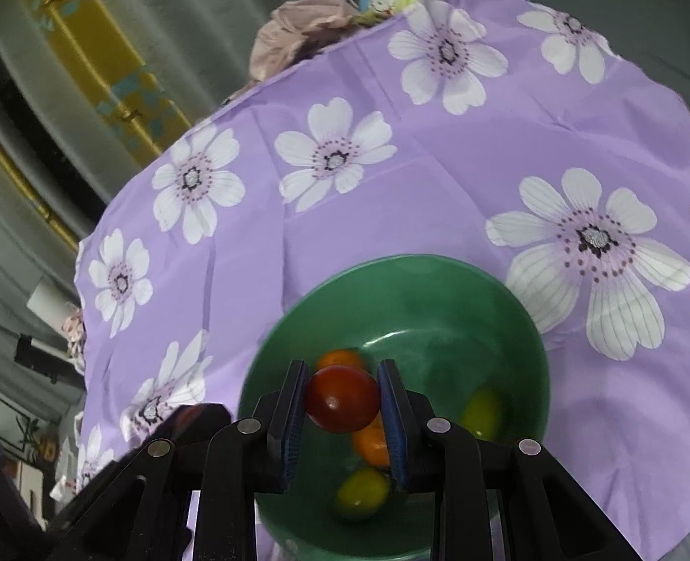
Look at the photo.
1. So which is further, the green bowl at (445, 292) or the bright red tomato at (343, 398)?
the green bowl
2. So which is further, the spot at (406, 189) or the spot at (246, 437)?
the spot at (406, 189)
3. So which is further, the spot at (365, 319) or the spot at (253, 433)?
the spot at (365, 319)
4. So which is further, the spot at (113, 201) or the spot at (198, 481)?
the spot at (113, 201)
